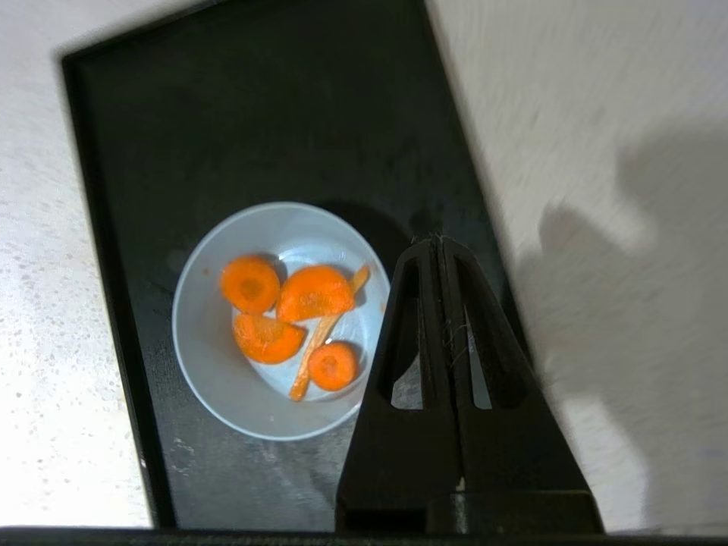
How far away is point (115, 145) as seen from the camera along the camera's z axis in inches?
13.42

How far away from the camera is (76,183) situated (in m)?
0.347

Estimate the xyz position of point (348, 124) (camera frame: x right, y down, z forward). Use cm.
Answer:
(-1.0, -9.3, 30.6)

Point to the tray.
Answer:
(251,114)

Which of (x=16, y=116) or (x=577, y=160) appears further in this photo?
(x=16, y=116)

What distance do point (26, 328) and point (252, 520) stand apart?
0.660ft

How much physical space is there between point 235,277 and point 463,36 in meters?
0.203

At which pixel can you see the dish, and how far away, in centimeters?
(213, 363), 27.6 centimeters

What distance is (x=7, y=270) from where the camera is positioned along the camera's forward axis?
351 mm

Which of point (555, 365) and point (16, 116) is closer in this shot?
point (555, 365)

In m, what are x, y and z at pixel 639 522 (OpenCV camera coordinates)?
(0.150, 0.136, 0.254)

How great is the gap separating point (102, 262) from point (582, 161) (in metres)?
0.305

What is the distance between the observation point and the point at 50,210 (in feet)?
1.144

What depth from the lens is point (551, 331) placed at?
0.896 ft

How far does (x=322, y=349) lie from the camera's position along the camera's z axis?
0.912 ft

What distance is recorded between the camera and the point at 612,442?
261mm

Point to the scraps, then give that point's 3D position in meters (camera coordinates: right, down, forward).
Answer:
[312,292], at (-0.029, 0.011, 0.284)

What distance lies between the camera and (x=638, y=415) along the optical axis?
25.9 centimetres

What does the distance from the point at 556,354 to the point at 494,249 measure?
0.069 metres
